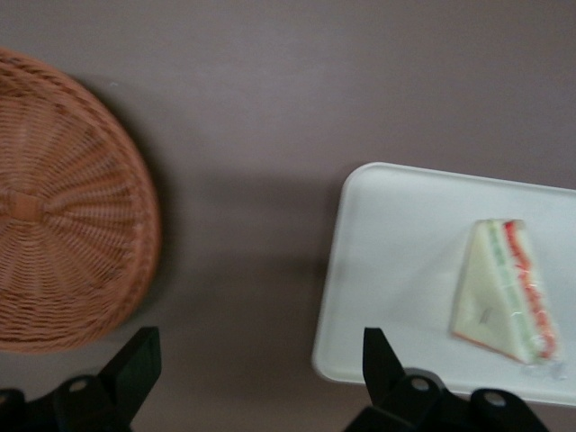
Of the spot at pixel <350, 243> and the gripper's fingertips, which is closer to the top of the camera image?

the spot at pixel <350, 243>

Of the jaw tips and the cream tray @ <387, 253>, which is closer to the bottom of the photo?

the jaw tips

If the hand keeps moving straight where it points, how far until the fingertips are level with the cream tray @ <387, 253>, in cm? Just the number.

22.7

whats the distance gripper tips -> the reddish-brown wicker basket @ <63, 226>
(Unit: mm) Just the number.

310

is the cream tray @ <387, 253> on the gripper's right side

yep

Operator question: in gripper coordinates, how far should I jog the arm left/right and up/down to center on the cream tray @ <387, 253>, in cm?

12.2 right, 2.2 down

